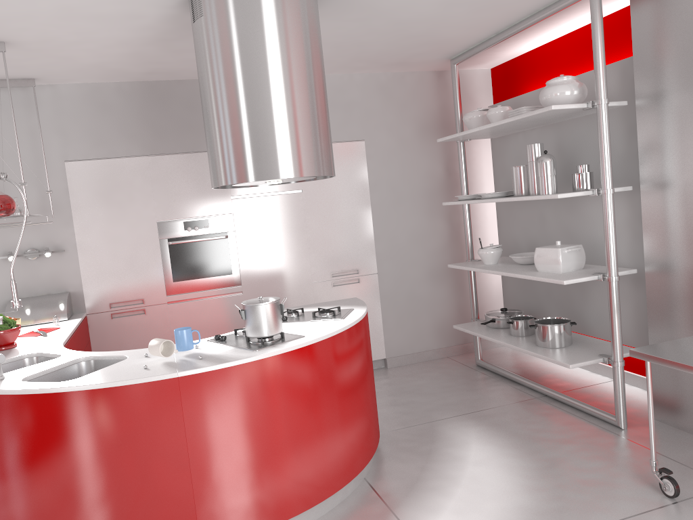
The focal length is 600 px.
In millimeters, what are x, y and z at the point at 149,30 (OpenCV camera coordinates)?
(-1127, -1313, 3430)

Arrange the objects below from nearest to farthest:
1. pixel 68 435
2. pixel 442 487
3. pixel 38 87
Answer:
pixel 68 435 < pixel 442 487 < pixel 38 87

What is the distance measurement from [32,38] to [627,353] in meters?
3.96

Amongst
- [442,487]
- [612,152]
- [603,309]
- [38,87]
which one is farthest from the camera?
[38,87]

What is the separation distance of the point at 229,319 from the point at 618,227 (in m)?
3.00

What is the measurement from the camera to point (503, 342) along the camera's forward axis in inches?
168

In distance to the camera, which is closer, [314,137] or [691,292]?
[314,137]

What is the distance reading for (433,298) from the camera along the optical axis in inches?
217

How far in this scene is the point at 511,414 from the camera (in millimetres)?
3995

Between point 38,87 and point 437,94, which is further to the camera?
point 437,94

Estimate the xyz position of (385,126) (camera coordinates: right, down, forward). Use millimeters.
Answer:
(341, -1165, 5260)

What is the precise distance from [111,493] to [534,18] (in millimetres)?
3606

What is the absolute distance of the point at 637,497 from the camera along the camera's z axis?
2819 millimetres

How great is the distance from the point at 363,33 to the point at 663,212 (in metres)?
2.16

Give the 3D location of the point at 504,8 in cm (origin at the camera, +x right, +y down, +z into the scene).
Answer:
(98, -156, 372)

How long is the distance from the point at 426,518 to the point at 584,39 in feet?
11.4

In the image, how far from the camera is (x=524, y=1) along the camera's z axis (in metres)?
3.61

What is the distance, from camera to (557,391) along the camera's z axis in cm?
416

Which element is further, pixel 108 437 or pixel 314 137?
pixel 314 137

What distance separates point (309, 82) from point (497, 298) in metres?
3.46

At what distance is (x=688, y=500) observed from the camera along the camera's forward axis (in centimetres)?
275

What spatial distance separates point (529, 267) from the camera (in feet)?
14.0

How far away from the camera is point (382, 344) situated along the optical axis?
17.6 ft
